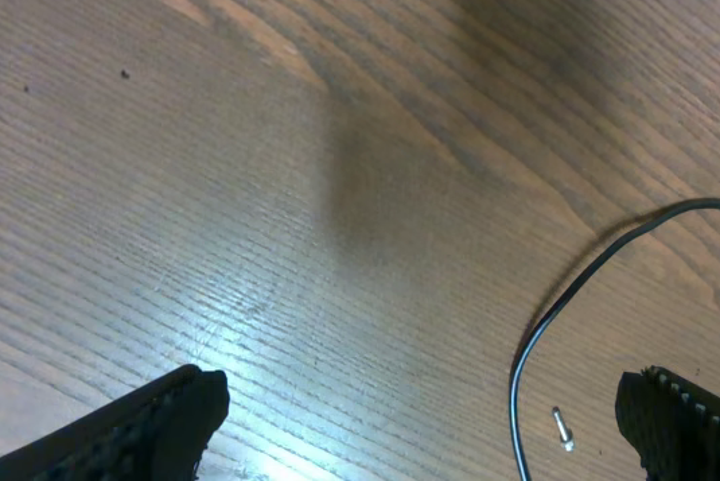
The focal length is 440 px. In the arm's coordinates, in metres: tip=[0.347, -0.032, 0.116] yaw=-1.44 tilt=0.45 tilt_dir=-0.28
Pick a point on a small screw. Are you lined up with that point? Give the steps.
Small screw: at (568, 441)
Where the gripper would land: (373, 295)
Offset right in the image ≈ 0.109 m
Offset up in the image ≈ -0.084 m
Image right, in the arm's axes = (cos(yaw), sin(yaw)) = (cos(-1.44), sin(-1.44)) = (0.130, -0.991)
Image up, in the arm's axes = (-sin(yaw), cos(yaw)) = (0.991, 0.130)
Move = offset right × image right + offset up × image up = 0.109 × (0.130, -0.991) + (-0.084) × (0.991, 0.130) = (-0.069, -0.119) m
New position = tip + move = (0.347, -0.032) + (-0.069, -0.119) = (0.278, -0.151) m
Length of the move = √((-0.069)² + (-0.119)²) = 0.138 m
Lined up (within 0.02 m)? 0.138 ≥ 0.02, so no
